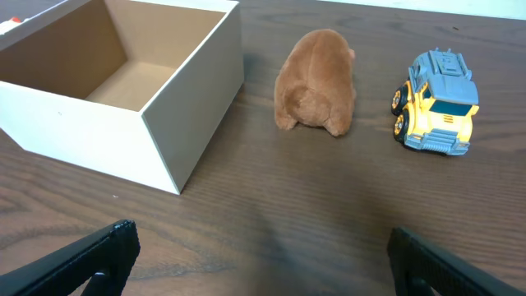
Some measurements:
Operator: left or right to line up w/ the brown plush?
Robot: right
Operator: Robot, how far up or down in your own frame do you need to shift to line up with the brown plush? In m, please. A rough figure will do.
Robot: Roughly 0.02 m up.
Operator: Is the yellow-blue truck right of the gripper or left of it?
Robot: Right for the yellow-blue truck.
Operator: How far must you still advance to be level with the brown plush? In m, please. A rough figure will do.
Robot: 0.18 m from the fingertips.
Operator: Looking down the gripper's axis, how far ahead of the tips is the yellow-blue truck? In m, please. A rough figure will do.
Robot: It's 0.17 m.
